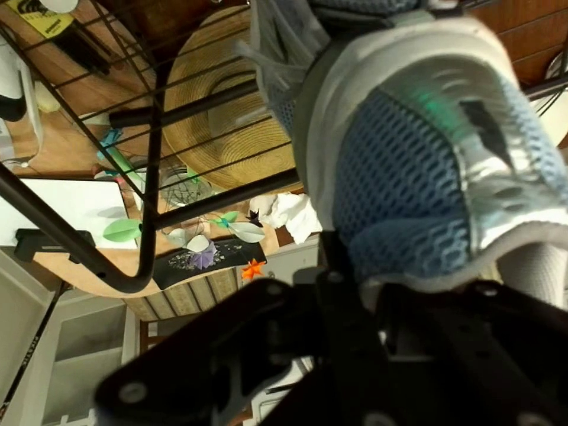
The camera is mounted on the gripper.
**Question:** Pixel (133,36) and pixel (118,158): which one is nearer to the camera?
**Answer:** I'd say pixel (133,36).

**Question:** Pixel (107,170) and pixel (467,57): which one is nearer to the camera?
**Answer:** I'd say pixel (467,57).

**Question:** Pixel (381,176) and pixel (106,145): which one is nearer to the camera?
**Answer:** I'd say pixel (381,176).

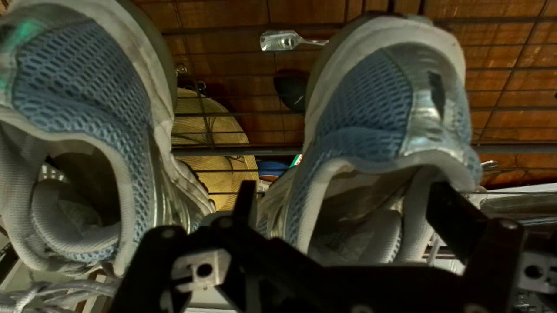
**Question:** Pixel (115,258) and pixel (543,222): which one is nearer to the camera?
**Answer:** I'd say pixel (115,258).

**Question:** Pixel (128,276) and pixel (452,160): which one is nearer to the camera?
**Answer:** I'd say pixel (128,276).

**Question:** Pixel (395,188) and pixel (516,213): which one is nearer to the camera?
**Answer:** I'd say pixel (395,188).

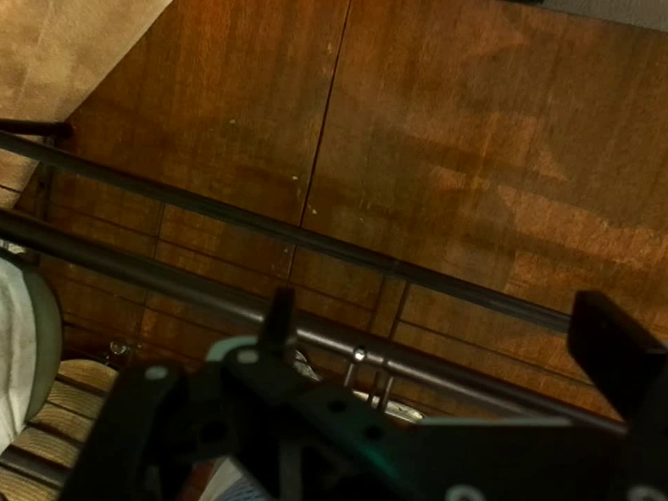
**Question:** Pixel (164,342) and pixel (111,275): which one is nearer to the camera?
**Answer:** I'd say pixel (111,275).

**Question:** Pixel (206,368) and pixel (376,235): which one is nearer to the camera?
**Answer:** I'd say pixel (206,368).

